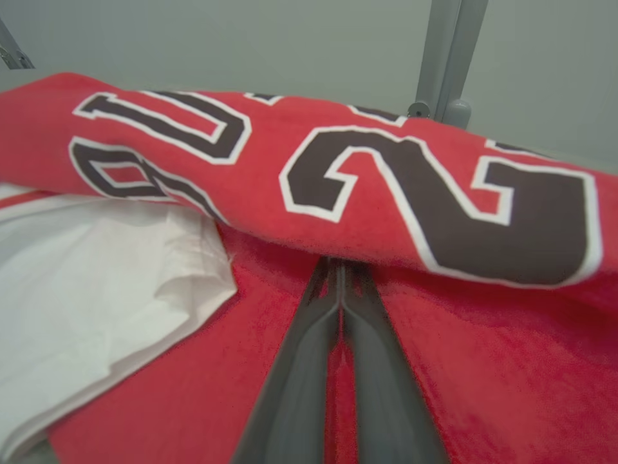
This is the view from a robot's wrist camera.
Question: Compute the norm of the vector from the spot at (33,39) to the spot at (280,46). Answer in cm.
Answer: Approximately 66.8 centimetres

Question: Compute the norm of the vector from the spot at (9,40) to the spot at (28,251). Answer in cm.
Answer: Approximately 103.9 centimetres

Question: Compute the norm of the vector from the spot at (375,67) to the spot at (608,98). Answer in cm.
Answer: Approximately 32.5 centimetres

